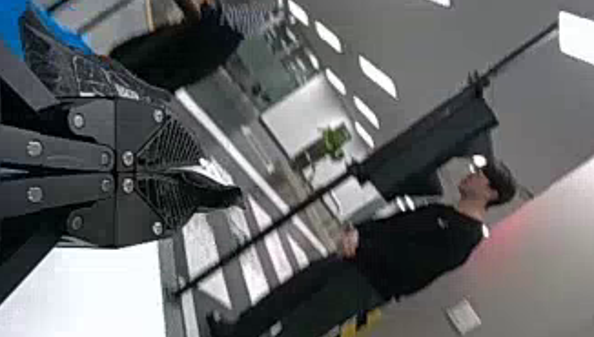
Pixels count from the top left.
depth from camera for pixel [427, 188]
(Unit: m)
Roughly 2.02m.
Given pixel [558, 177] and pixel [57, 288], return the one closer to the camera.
Pixel [57, 288].
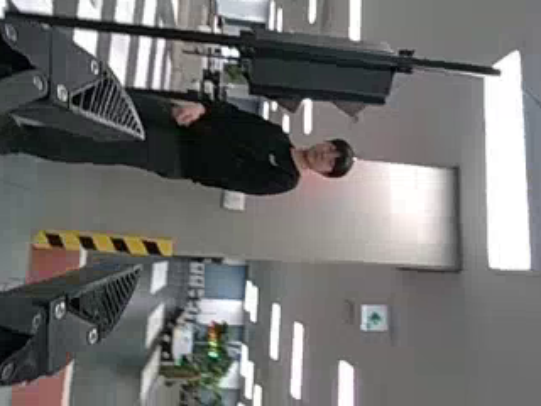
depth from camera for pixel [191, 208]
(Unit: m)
Roughly 2.23m.
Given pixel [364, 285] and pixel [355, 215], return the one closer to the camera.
Pixel [355, 215].
